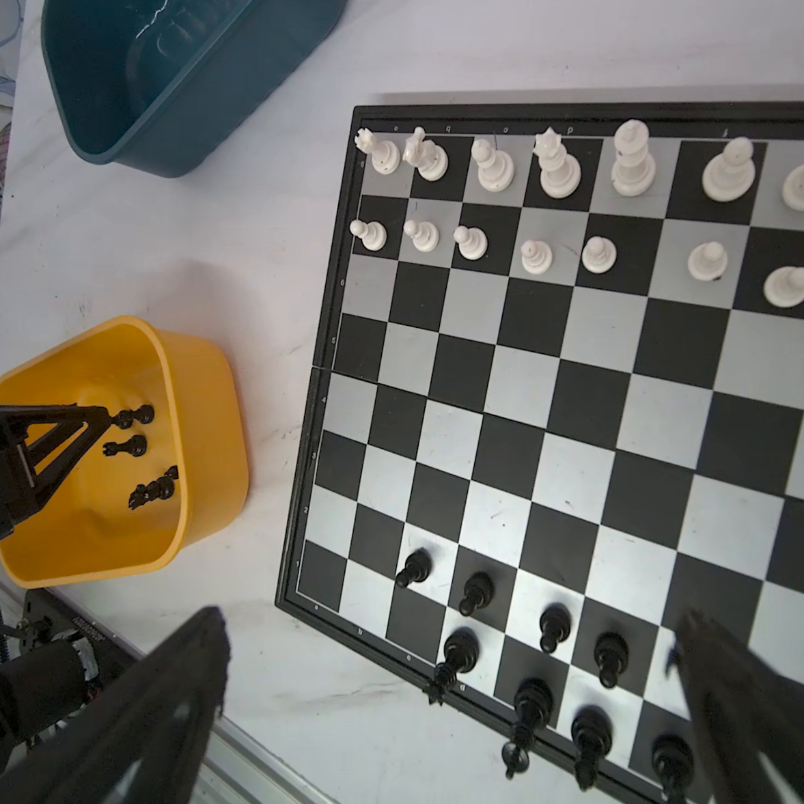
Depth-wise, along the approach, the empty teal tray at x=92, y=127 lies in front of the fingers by 341 millimetres.
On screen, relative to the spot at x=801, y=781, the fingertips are higher.
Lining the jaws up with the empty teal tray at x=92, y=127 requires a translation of 272 millimetres to the left and 86 millimetres up.
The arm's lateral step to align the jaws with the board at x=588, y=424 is 74 millimetres to the right.
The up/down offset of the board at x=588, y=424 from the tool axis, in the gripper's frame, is 40 millimetres down.
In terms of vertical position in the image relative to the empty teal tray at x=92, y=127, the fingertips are further down.
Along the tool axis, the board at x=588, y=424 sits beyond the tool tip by 136 millimetres.
